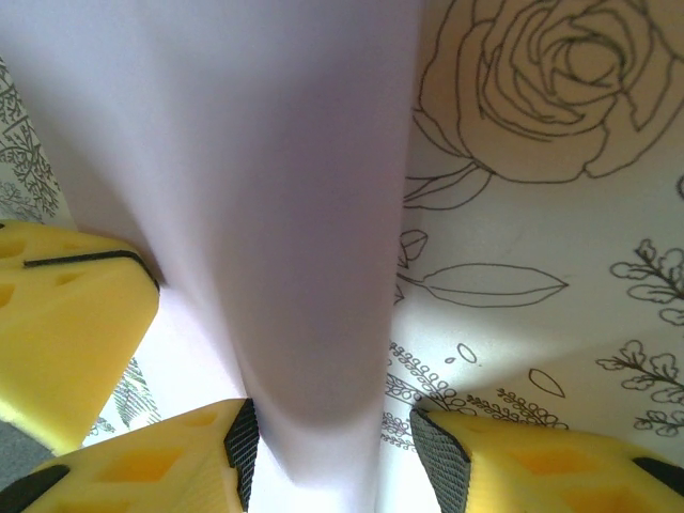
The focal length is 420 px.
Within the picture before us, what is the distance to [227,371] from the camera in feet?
0.356

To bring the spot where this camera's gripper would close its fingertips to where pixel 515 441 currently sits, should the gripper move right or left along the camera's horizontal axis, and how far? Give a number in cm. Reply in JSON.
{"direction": "right", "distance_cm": 2.7}

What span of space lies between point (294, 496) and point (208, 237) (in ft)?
0.291

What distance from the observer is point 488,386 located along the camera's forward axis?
7.5 centimetres

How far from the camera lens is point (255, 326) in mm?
89

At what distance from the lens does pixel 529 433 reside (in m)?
0.072

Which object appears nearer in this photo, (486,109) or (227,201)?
(486,109)

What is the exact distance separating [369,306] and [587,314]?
0.034 meters

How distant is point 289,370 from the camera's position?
9.0 cm

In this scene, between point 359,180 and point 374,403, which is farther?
point 374,403

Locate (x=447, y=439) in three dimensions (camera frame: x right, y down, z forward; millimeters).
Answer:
(19, 34, 77)

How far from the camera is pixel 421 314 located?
7.2 cm

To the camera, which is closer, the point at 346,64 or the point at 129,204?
the point at 346,64

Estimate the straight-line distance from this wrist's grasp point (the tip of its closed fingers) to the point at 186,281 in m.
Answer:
0.048

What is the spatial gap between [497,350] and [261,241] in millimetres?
44

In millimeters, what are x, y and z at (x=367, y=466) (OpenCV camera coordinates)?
(6, 54, 107)

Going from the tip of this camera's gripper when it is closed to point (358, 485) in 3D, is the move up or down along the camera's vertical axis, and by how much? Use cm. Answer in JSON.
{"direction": "down", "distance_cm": 2.6}

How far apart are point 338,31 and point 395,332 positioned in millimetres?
51

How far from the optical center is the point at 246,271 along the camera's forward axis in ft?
0.265

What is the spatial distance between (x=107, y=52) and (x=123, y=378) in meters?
0.131

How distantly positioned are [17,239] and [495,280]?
0.106m

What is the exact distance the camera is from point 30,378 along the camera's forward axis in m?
0.075

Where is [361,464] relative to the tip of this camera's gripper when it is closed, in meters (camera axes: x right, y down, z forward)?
(0.003, 0.018, 0.013)

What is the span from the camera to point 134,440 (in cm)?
7.0

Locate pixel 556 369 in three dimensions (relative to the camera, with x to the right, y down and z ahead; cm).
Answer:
(3.4, 1.8, 6.6)
